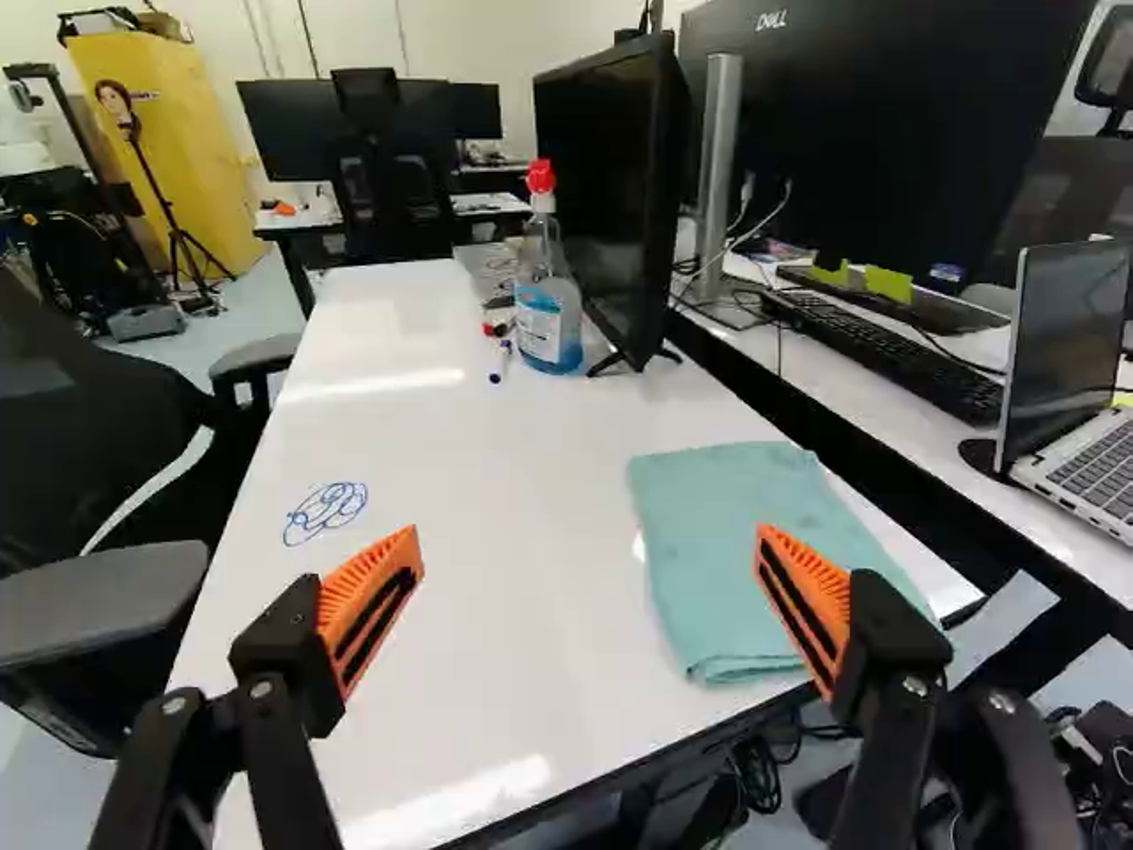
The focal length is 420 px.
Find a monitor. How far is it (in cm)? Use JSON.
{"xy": [611, 110], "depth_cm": 48.0}
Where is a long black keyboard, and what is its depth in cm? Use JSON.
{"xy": [914, 367], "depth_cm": 58.5}
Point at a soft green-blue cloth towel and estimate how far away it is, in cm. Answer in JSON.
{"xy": [701, 500], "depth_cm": 40.9}
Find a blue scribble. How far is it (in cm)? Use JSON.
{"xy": [337, 503], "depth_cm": 41.8}
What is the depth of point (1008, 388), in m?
0.411
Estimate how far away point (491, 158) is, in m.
3.618
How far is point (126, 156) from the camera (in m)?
2.814
